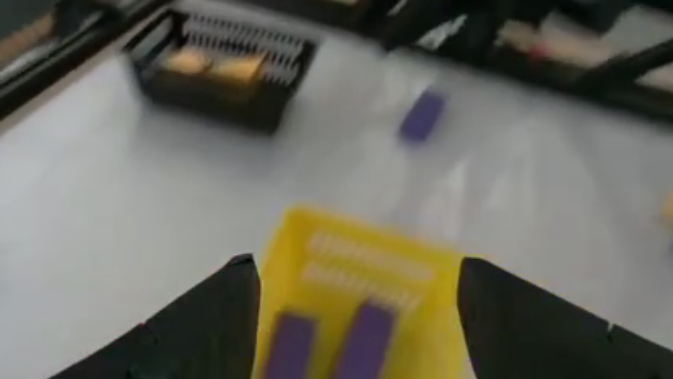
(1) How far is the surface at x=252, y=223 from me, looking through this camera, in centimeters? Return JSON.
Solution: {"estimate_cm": 41}
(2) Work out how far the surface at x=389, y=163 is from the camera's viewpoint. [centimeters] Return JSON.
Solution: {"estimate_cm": 50}
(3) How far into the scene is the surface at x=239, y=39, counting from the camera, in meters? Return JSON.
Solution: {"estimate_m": 0.56}
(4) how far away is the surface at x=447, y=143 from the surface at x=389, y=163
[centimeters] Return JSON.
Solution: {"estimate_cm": 8}
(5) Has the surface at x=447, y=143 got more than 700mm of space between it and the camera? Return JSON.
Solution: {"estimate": false}
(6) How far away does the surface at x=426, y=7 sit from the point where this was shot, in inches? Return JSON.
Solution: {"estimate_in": 11}
